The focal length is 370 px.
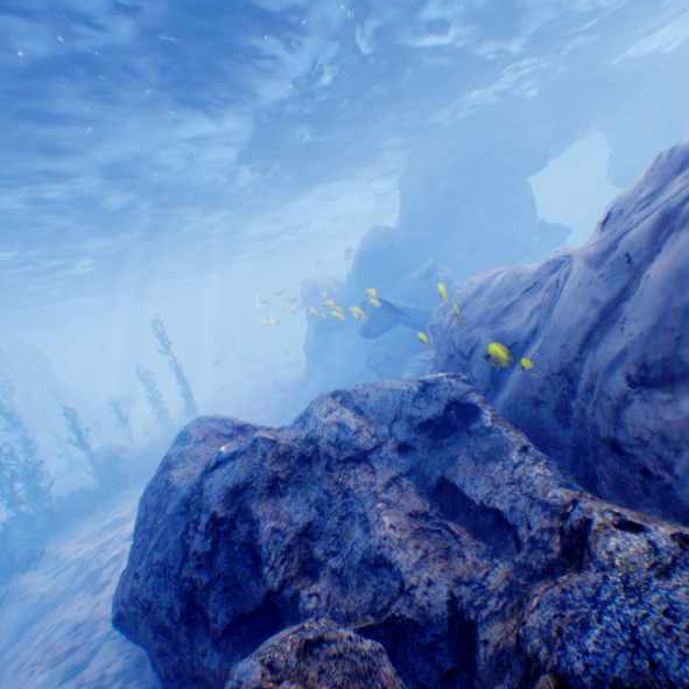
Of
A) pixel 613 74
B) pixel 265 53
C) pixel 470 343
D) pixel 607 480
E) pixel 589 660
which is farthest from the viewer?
pixel 613 74

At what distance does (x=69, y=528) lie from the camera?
14.1 meters

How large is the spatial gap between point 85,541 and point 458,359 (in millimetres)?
13652

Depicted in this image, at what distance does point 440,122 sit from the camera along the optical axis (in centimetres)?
2268

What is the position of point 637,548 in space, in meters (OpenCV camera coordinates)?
(1.47, 1.03, 1.92)

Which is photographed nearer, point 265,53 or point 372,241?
point 265,53

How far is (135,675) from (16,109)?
1356 cm

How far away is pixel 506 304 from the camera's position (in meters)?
6.58

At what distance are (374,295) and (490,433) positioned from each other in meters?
7.50

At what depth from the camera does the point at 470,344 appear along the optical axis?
22.7ft

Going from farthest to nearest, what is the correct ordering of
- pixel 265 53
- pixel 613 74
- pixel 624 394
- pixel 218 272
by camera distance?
pixel 218 272 → pixel 613 74 → pixel 265 53 → pixel 624 394

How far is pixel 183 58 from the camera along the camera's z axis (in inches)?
412

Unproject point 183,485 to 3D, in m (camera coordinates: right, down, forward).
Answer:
(-2.04, 1.79, 4.67)

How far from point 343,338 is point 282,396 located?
757 centimetres

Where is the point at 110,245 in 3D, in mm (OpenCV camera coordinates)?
(-14856, -6266, 23241)

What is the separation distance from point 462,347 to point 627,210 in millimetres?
3236

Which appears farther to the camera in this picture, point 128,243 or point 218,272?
point 218,272

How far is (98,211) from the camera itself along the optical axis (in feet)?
59.0

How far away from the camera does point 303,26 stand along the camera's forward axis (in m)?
10.9

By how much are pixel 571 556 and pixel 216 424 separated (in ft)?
19.1

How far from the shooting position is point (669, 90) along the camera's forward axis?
81.0 feet

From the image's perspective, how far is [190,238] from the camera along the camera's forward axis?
27.9 meters

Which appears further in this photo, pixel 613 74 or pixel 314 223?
pixel 314 223
